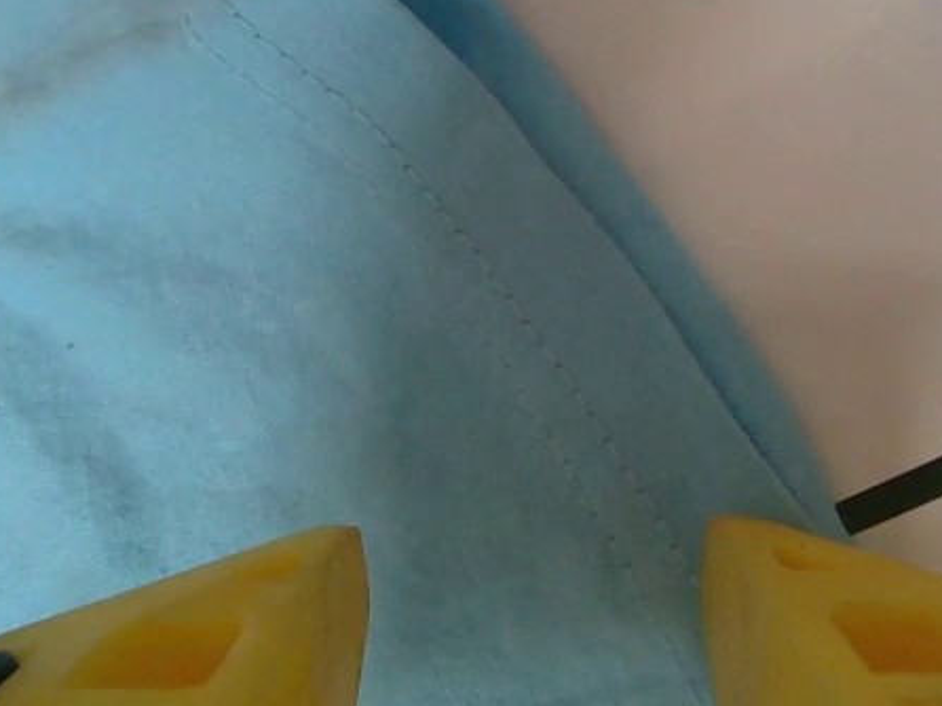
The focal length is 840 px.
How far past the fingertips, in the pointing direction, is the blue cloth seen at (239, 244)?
1.6 in
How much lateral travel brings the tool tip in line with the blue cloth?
left by 1.7 in
